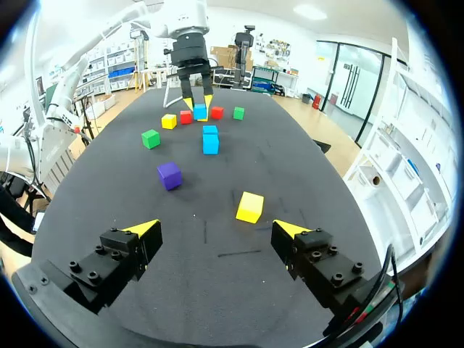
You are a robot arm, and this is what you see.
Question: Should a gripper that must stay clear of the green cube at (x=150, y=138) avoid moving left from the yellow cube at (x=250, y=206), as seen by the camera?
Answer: yes

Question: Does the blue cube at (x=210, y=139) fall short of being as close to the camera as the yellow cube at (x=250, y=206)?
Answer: yes

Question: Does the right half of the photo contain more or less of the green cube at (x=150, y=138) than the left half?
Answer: less

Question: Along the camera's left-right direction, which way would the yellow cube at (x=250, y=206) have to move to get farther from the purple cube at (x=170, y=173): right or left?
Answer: right

